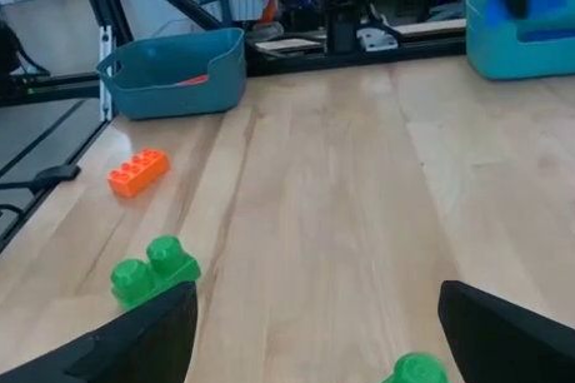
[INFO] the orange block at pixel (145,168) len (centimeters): 6.7
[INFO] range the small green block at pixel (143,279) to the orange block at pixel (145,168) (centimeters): 18.1
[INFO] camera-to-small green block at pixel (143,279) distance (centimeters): 28.8
